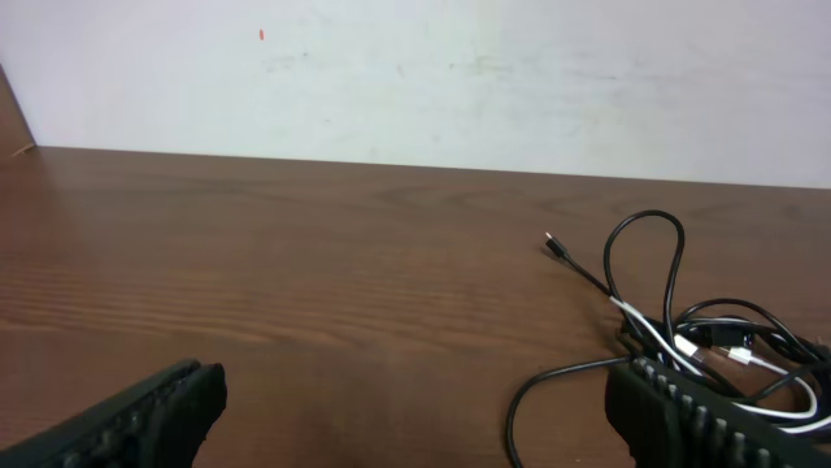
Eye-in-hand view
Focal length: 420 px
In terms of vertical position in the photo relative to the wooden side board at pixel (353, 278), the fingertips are further down.
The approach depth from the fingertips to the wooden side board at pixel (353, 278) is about 259 mm.
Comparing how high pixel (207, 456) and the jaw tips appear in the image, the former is lower.
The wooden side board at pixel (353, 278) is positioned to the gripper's left.
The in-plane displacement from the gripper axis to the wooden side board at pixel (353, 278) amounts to 59 mm left and 135 mm down.
